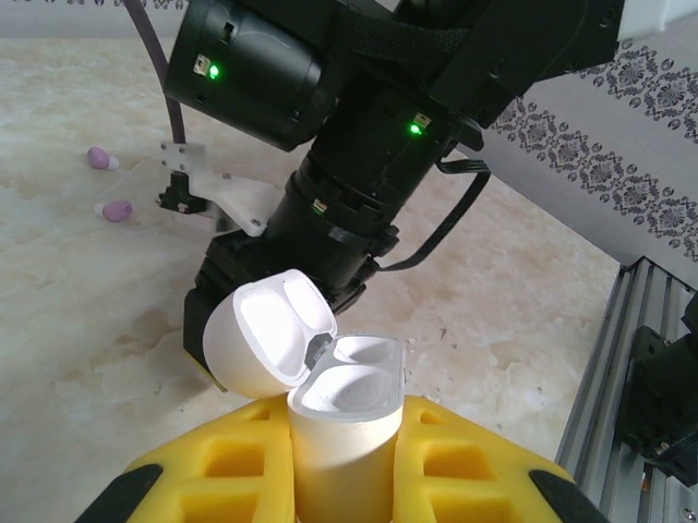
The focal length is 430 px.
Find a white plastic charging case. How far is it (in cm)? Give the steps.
Position in the image: (273, 343)
Opposite edges: (211, 315), (404, 374)
Apparent size = √((404 − 211)² + (374 − 315)²) = 202 px
Physical size ≈ 4.0 cm
Distance = focal length × physical size / apparent size = 430 × 4.0 / 202 = 8.5 cm
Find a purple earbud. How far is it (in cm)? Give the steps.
Position in the image: (117, 211)
Opposite edges: (95, 211), (131, 211)
Apparent size = 131 − 95 = 36 px
Physical size ≈ 2.8 cm
Distance = focal length × physical size / apparent size = 430 × 2.8 / 36 = 33.4 cm
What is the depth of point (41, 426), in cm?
23.2
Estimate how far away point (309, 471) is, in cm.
7.3
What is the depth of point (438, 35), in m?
0.15
